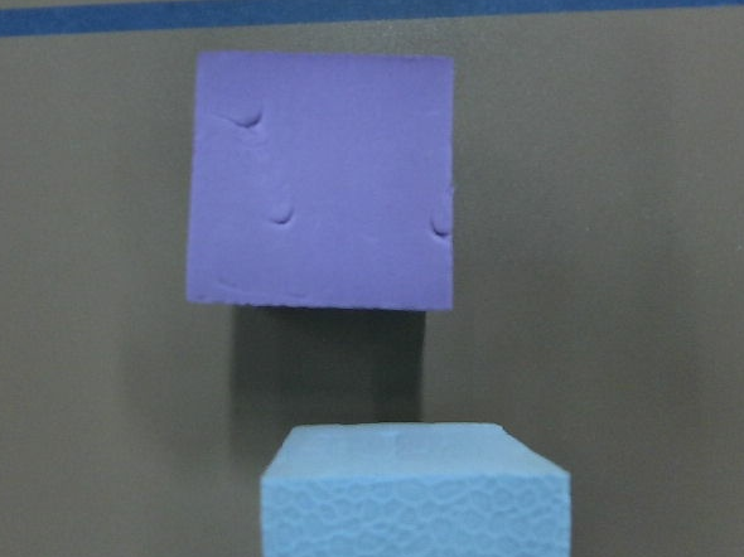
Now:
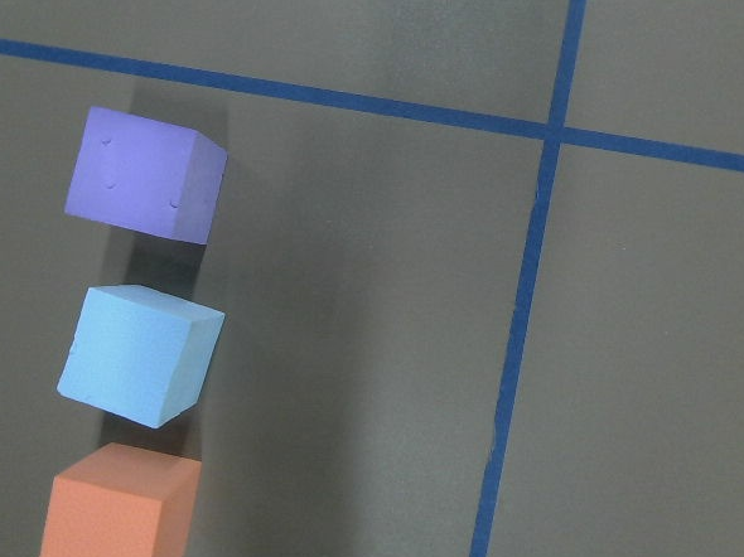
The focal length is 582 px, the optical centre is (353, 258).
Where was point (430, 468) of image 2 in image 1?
out of view
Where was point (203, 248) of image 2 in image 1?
[421, 319]
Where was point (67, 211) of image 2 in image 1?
[192, 296]
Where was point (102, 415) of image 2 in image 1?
out of view
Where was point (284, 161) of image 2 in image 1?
[534, 125]
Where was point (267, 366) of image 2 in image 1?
[598, 516]
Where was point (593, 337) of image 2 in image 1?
out of view
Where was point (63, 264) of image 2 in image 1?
[152, 406]
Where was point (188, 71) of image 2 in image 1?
[317, 0]
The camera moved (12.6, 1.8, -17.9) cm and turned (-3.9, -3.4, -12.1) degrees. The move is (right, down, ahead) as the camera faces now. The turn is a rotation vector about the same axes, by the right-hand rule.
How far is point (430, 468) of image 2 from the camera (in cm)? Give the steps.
In image 1: out of view, so can't triangulate
Depth ~ 35.9 cm
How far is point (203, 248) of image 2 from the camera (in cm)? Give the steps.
In image 1: (421, 319)
Lens distortion: small
With the camera's turn undone = (421, 319) rotated by (3.9, 3.4, 12.1) degrees = (445, 296)
Disparity in x = 445 - 203 = 242 px
Pixels from centre = 445 - 353 = 92 px
Depth = (focal length * move right - pixels from centre * move ahead) / disparity = (582 * 12.6 - 92 * (-17.9)) / 242 = (7333.2 - (-1646.8)) / 242 = 8980 / 242 = 37.1 cm
